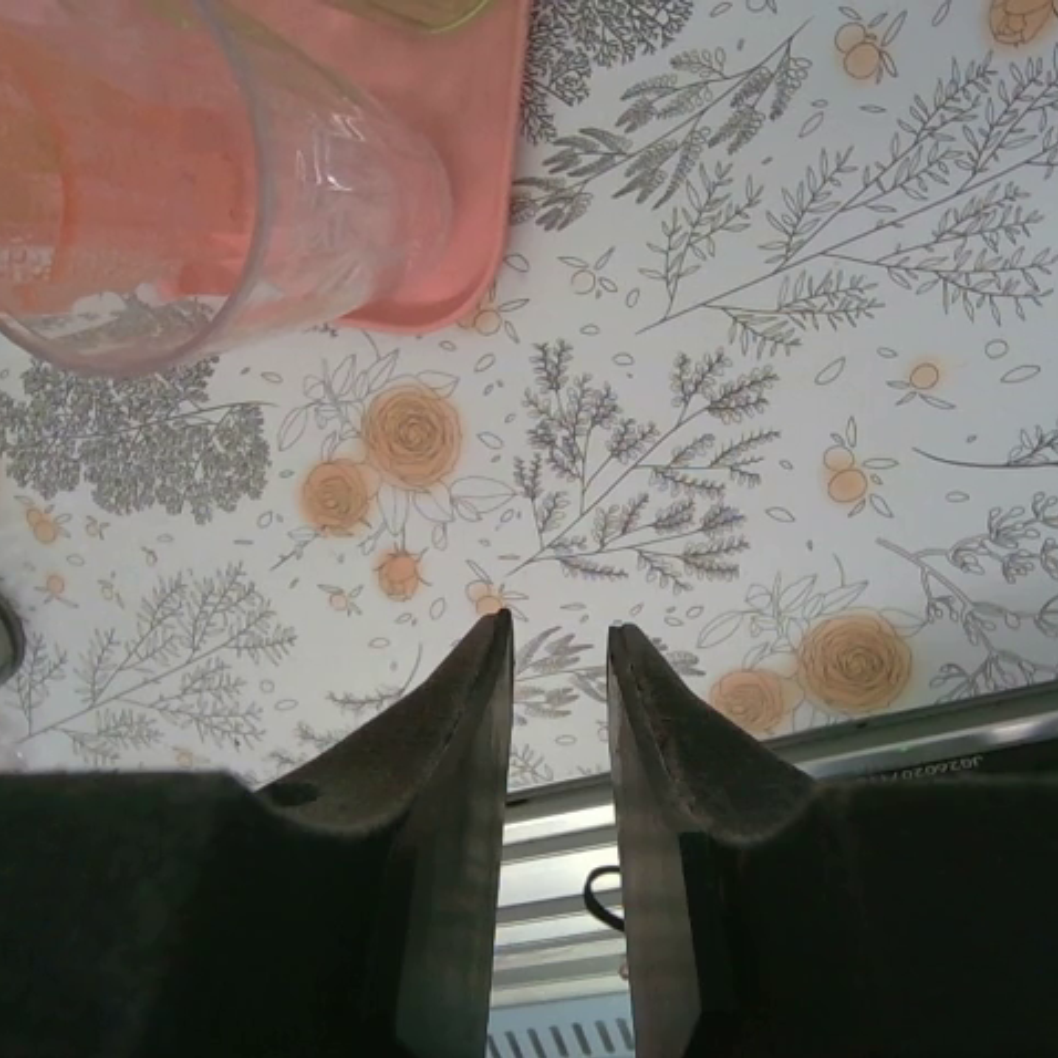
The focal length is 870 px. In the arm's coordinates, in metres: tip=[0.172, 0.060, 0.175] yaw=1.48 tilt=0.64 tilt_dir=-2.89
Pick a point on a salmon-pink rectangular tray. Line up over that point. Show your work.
Salmon-pink rectangular tray: at (448, 83)
Spot straight below the gripper: (682, 460)
Gap right in the image ~ -0.080 m
Gap up in the image ~ 0.123 m
Image right, in the arm's axes = (cos(yaw), sin(yaw)) = (cos(1.48), sin(1.48)) = (0.091, 0.996)
Image up, in the arm's axes = (-sin(yaw), cos(yaw)) = (-0.996, 0.091)
Move = gap right * image right + gap up * image up = -0.080 * (0.091, 0.996) + 0.123 * (-0.996, 0.091) = (-0.130, -0.068) m
Target = tip + move = (0.172, 0.060) + (-0.130, -0.068) = (0.042, -0.008) m
Length of the move = sqrt((-0.130)**2 + (-0.068)**2) = 0.147 m
Lined up before moving (within 0.02 m)? 0.147 >= 0.02, so no
